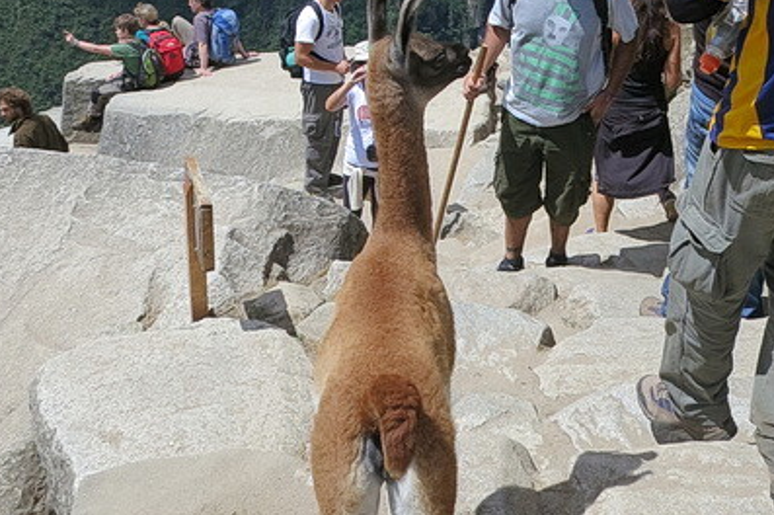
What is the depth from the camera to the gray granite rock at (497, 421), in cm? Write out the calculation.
Edges: (453, 411), (541, 427)
Physical span across the view ~ 30.8 cm
Apparent span = sqrt((541 - 453)**2 + (427 - 411)**2) = 89 px
Focal length ~ 1120 px
Depth = focal length * physical span / apparent span = 1120 * 30.8 / 89 = 387.6 cm
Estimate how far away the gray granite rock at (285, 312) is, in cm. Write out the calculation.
Edges: (243, 300), (313, 313)
Physical span across the view ~ 31.1 cm
Apparent span = sqrt((313 - 243)**2 + (313 - 300)**2) = 71 px
Depth = focal length * physical span / apparent span = 1120 * 31.1 / 71 = 490.6 cm
